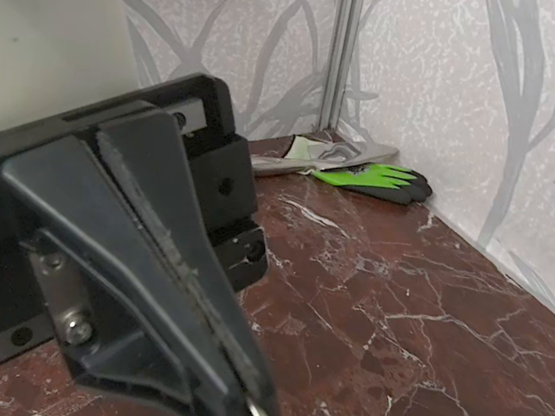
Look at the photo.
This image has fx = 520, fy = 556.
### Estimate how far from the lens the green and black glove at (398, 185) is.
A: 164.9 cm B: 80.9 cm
B: 80.9 cm

